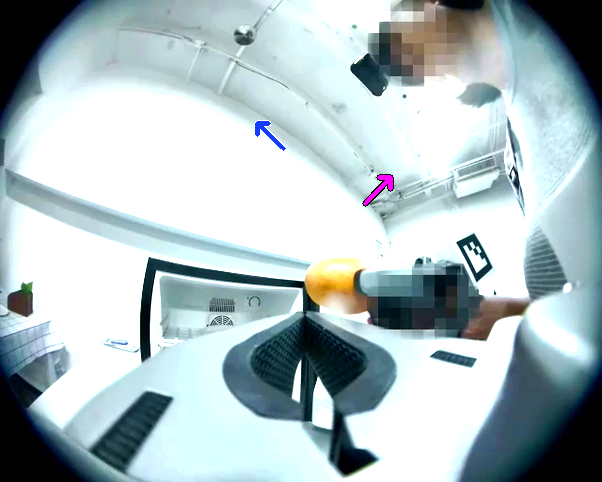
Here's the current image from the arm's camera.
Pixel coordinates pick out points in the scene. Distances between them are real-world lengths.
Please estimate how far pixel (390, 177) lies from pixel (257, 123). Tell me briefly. Estimated: 2.40m.
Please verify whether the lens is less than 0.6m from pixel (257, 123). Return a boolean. false
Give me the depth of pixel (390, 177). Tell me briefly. About 2.29m.
